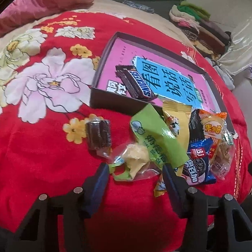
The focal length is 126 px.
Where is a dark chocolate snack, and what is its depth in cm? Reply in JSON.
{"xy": [98, 135], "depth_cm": 12.0}
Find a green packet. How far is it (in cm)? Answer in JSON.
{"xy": [156, 136], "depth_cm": 13.0}
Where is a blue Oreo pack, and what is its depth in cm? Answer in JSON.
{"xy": [198, 164], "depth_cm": 14.4}
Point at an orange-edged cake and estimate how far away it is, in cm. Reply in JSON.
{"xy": [213, 128], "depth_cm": 15.2}
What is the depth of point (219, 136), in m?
0.151
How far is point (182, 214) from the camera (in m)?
0.062
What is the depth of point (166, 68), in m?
0.270
